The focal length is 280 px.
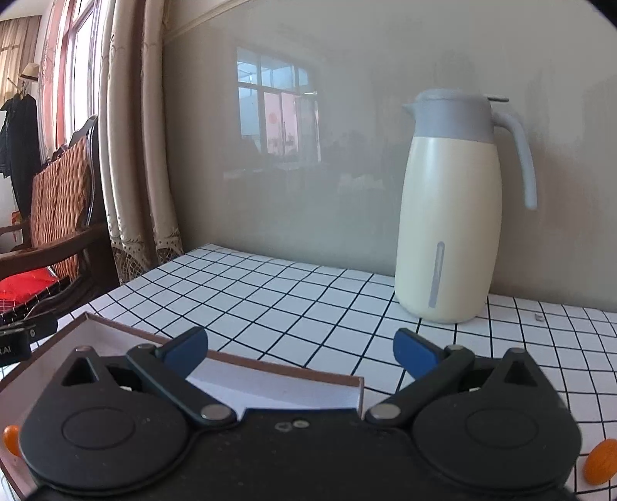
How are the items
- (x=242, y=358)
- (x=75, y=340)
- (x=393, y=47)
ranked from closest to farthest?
1. (x=242, y=358)
2. (x=75, y=340)
3. (x=393, y=47)

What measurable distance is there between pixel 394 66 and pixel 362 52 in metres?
0.056

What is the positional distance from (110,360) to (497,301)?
0.439 m

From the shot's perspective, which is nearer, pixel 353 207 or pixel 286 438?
pixel 286 438

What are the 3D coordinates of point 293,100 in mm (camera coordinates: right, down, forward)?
(-14, -276, 435)

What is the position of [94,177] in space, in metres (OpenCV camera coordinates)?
(-0.570, -0.235, 0.616)

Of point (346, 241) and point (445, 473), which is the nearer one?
point (445, 473)

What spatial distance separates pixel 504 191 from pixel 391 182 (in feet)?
0.570

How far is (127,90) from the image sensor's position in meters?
0.475

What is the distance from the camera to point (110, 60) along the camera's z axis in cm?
42.2

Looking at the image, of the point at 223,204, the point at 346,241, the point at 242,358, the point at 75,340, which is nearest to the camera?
the point at 242,358

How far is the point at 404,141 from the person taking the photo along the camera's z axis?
37.6 cm

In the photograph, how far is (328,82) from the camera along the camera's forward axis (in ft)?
1.294

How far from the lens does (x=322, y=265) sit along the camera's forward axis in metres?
0.520

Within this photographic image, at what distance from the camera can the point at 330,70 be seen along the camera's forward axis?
1.263 ft

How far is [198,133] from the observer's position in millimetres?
561

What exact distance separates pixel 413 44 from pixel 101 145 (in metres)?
0.668

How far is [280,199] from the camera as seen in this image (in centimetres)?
51.6

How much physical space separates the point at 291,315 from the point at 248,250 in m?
0.270

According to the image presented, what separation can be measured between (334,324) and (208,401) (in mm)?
287

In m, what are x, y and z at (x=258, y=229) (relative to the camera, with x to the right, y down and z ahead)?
(-0.086, -0.067, 0.565)

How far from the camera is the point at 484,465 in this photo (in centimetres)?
3.5
